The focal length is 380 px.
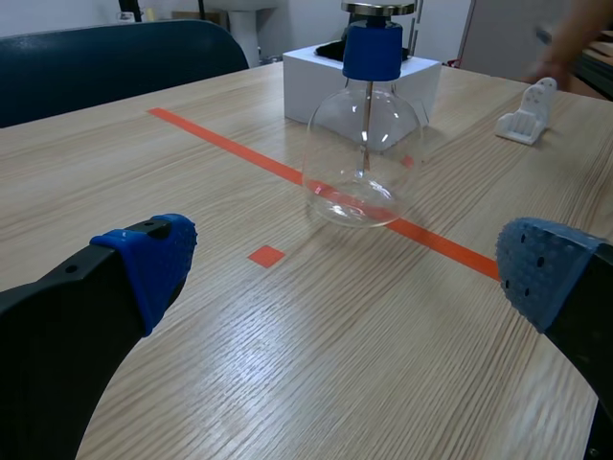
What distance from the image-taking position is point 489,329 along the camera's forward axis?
0.749 ft

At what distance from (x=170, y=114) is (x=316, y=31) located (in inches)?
89.50

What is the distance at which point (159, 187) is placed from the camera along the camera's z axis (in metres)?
0.346

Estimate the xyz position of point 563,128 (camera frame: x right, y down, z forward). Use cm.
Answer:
(34.3, -14.6, 50.3)

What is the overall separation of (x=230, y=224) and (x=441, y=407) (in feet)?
0.651

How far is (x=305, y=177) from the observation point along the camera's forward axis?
0.292 m

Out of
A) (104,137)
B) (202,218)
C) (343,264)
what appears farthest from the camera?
(104,137)

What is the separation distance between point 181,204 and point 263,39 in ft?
7.829

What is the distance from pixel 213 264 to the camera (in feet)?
0.874

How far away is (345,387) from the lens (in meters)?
0.195

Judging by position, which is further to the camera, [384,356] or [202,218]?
[202,218]

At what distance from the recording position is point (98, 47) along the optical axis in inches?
21.28

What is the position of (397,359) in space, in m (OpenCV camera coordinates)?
(0.049, 0.069, 0.210)

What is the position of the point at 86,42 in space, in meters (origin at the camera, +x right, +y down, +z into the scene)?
(-0.318, -0.277, 0.530)

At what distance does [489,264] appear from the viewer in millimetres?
276

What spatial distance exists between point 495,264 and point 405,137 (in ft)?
0.376

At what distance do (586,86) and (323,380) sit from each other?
917 mm

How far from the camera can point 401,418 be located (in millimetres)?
183

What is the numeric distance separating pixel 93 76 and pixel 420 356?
0.581 meters

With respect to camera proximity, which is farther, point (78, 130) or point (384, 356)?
point (78, 130)

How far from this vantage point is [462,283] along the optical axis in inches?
10.23

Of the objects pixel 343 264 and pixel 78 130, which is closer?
pixel 343 264

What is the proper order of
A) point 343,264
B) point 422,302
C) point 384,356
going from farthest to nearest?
point 343,264, point 422,302, point 384,356
